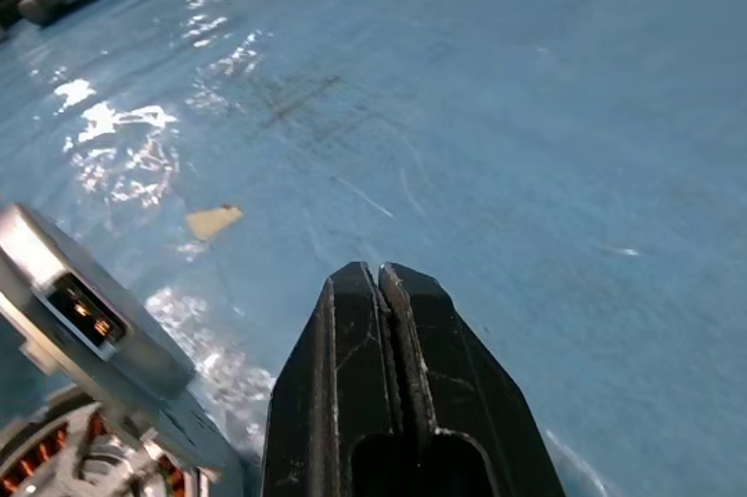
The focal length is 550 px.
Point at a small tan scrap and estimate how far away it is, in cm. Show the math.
Location: (214, 222)
Endpoints: (190, 230), (241, 213)
Apparent size = √((241 - 190)² + (230 - 213)²) = 54 px
Real size ≈ 2.8 cm
Distance = focal length × real size / apparent size = 550 × 2.8 / 54 = 28.5 cm
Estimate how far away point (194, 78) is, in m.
0.40
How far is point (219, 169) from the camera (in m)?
0.30
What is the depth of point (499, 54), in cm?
27.8
